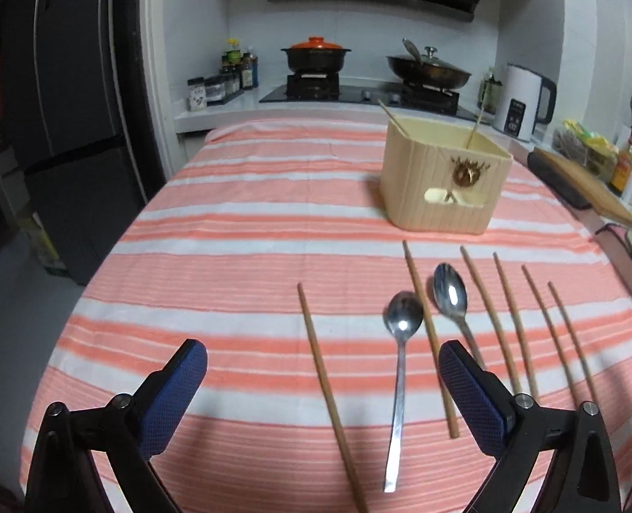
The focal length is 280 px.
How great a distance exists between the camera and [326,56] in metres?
0.747

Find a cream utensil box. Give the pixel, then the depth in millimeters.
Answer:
[443,177], 298 millimeters

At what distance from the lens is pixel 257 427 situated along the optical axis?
6.92 inches

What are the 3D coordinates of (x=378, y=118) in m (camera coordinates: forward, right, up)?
(0.656, 0.165, 0.369)

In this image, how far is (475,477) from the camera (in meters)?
0.131

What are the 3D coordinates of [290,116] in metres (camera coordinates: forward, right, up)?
(0.668, -0.068, 0.373)

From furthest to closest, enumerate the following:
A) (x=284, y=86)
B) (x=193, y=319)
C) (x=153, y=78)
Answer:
(x=284, y=86) → (x=153, y=78) → (x=193, y=319)

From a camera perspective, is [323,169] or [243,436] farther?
[323,169]

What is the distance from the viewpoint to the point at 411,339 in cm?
23.4

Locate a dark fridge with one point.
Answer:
[78,115]

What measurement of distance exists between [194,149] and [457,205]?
0.755m

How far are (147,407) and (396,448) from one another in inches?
6.95

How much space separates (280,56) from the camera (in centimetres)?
100.1

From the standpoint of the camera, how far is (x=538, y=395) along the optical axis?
0.172 metres

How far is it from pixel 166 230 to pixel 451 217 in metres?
0.394

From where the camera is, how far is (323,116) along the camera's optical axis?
0.664 m

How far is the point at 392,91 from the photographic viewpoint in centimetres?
98.3

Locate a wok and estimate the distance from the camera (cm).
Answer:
(429, 72), 69.9 cm

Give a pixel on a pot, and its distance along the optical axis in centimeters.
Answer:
[315, 57], 74.7 centimeters

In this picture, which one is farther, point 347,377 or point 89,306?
point 89,306

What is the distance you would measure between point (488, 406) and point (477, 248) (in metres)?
0.318

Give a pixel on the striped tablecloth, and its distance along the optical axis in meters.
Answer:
[235, 244], 0.330 meters
